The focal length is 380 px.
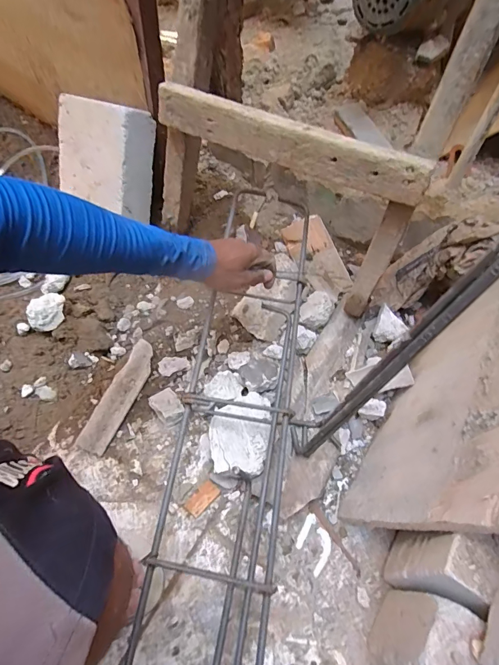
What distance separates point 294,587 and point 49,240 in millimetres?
521

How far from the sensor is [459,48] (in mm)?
449

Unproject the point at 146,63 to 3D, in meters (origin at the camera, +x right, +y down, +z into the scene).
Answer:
(-0.173, -0.456, 0.649)

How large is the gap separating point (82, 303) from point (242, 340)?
32.7cm

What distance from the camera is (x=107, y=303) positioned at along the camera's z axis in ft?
2.50

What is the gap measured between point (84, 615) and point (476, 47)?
628 mm

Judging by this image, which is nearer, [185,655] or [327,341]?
[185,655]

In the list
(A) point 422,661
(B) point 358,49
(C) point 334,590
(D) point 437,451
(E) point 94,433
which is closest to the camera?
(A) point 422,661

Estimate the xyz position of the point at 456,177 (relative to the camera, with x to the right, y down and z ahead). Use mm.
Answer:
(379, -285, 704)

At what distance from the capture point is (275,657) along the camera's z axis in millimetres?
480

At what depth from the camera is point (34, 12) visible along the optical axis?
2.362ft

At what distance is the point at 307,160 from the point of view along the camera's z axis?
0.56 m

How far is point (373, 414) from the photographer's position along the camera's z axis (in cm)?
62.6

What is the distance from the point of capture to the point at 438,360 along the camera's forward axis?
0.61 m

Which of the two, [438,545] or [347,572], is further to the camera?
[347,572]

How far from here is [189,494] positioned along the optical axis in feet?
1.90

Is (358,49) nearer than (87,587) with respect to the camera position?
No

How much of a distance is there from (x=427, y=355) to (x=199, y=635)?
53.2 centimetres

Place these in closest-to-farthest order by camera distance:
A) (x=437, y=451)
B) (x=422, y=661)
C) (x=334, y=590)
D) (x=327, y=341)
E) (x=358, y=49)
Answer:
1. (x=422, y=661)
2. (x=437, y=451)
3. (x=334, y=590)
4. (x=327, y=341)
5. (x=358, y=49)

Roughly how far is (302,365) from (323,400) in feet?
0.30

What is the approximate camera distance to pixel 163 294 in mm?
815

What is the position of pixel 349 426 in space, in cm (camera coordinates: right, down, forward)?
(16.3, 15.4, 62.8)

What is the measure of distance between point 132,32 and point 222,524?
0.77 metres
